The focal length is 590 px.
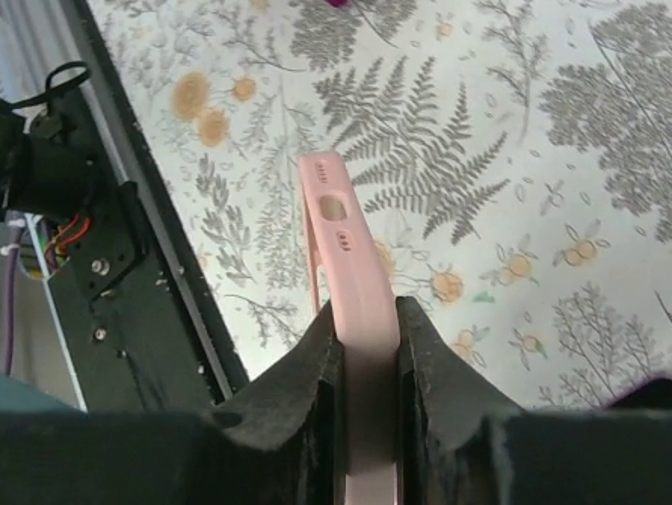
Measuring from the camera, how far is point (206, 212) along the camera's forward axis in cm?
45.3

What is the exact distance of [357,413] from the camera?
116mm

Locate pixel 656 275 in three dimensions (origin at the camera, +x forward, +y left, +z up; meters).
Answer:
(0.287, -0.161, -0.012)

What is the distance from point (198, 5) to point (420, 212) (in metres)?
0.272

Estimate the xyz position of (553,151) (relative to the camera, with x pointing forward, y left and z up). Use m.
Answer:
(0.321, -0.121, 0.056)

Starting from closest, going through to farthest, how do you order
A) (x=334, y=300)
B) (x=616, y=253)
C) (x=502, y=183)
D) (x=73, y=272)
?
(x=334, y=300)
(x=616, y=253)
(x=502, y=183)
(x=73, y=272)

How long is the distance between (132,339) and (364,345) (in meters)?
0.399

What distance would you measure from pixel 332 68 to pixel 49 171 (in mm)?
240

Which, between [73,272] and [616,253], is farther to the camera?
[73,272]

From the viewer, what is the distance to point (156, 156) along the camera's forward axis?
0.489 m

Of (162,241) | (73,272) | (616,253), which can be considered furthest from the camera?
(73,272)

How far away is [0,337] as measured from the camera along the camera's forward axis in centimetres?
56.7

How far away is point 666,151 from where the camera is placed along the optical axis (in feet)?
0.952

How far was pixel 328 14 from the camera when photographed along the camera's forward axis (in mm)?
414

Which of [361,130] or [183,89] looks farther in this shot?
[183,89]

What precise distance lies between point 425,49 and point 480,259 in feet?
0.461

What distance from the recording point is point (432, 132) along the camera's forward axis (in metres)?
0.361

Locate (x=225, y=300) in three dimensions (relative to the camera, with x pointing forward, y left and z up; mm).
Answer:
(432, 78, -34)

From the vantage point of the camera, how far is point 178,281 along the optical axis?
46.7 cm

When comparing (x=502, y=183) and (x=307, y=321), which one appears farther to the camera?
(x=307, y=321)

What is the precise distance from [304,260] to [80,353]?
22.7 centimetres

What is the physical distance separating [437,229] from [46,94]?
36.3 centimetres

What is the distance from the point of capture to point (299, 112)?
418 millimetres
